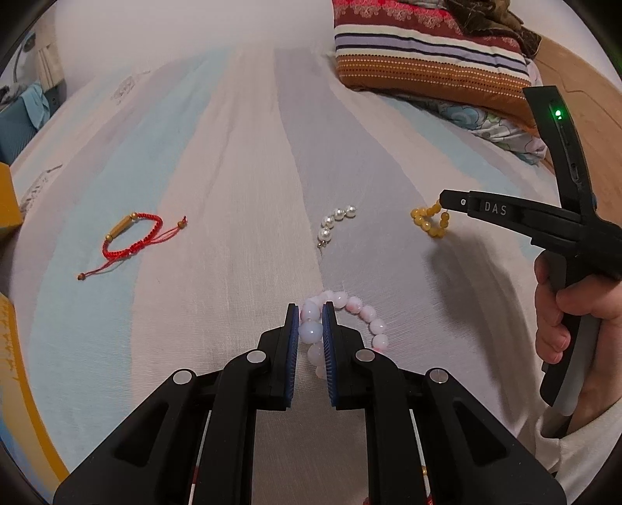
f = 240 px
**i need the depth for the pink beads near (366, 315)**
around 164 millimeters

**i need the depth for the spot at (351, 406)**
around 63 millimeters

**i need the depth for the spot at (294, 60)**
around 625 millimeters

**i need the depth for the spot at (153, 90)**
around 460 millimeters

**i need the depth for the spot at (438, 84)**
around 457 millimeters

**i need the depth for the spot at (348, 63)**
around 500 millimeters

